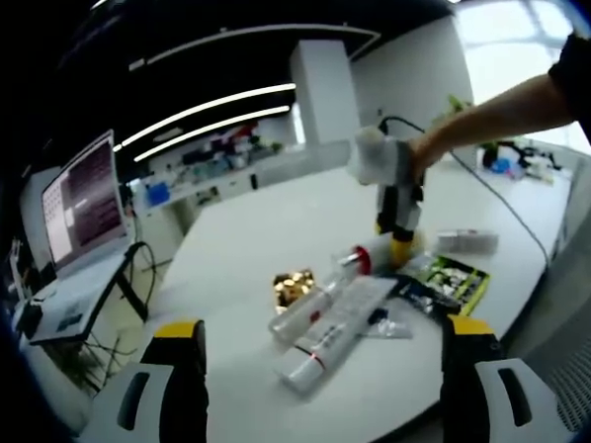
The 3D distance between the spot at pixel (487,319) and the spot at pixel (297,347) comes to 223 millimeters.
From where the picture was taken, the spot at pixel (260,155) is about 3765 millimeters away.
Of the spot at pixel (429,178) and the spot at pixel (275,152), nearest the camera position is the spot at pixel (429,178).
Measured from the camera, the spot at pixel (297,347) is 181 millimeters away.
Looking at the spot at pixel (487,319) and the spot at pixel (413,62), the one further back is the spot at pixel (413,62).
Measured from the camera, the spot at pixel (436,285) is 226 millimeters away.
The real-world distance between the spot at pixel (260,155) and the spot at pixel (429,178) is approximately 3456 millimeters.
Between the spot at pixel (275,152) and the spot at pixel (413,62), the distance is 2844 millimeters.
